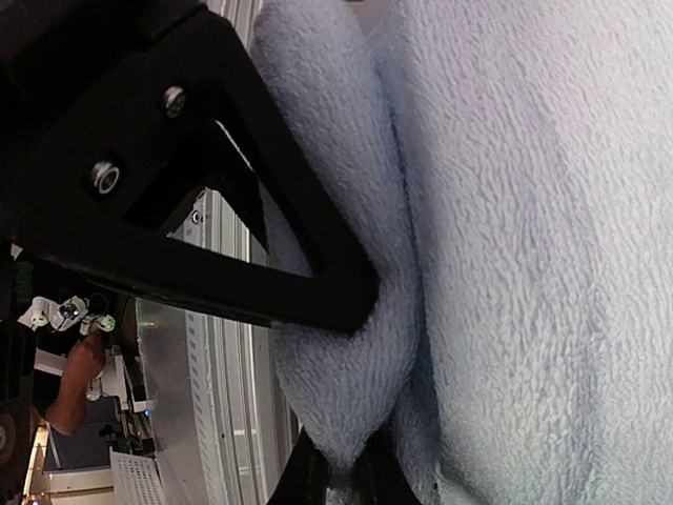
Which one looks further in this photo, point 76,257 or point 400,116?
point 400,116

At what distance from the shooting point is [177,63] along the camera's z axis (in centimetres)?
6.2

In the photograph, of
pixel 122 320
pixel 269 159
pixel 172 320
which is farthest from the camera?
pixel 122 320

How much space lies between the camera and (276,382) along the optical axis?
6.79 inches

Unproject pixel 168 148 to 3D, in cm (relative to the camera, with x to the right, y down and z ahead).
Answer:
(-3.7, -2.2, 7.0)

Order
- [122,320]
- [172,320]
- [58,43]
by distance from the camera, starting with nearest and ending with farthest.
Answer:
[58,43] → [172,320] → [122,320]

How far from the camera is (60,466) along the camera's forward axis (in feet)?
7.33

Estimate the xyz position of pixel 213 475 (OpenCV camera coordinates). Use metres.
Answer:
(-0.102, 0.184, 0.242)

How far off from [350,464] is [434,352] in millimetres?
32

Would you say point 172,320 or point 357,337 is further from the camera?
point 172,320

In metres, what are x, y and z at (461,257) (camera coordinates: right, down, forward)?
(0.024, 0.001, 0.067)

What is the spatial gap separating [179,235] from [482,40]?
0.28 metres

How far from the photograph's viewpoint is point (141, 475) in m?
0.60

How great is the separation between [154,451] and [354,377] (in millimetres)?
724

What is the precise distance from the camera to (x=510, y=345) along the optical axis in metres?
0.06

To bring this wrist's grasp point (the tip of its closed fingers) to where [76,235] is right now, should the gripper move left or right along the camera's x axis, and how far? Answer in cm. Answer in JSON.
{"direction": "left", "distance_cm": 4.8}

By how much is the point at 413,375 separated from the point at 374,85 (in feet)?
0.23

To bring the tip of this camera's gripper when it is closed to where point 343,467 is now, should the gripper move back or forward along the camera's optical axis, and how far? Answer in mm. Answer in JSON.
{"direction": "back", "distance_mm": 21}

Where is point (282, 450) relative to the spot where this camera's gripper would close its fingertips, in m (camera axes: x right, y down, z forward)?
(-0.031, 0.054, 0.075)

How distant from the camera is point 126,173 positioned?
0.202ft

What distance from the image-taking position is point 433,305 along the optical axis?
74mm

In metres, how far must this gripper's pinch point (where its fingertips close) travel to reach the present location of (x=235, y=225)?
0.13

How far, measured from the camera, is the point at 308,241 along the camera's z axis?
78 mm

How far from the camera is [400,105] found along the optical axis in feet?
0.24

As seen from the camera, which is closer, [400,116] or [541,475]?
[541,475]

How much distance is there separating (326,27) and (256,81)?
21mm
